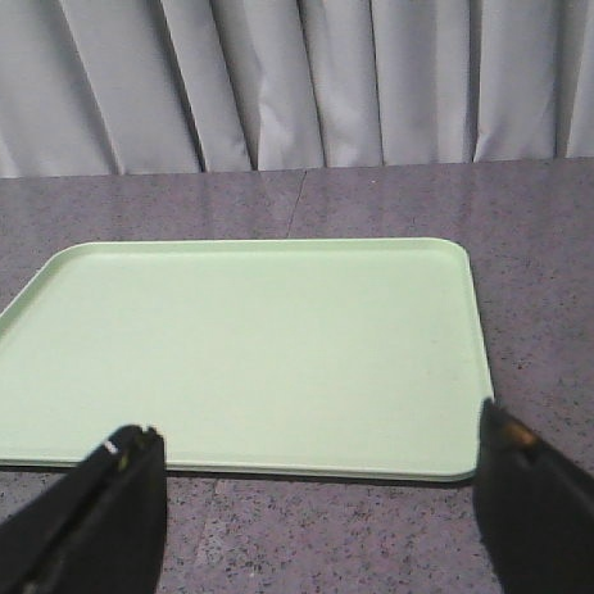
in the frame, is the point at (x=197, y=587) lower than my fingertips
Yes.

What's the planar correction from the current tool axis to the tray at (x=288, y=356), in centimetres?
1.6cm left and 13.0cm down.

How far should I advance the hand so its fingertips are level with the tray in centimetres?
About 31.0cm.

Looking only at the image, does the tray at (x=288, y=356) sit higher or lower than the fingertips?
Higher.

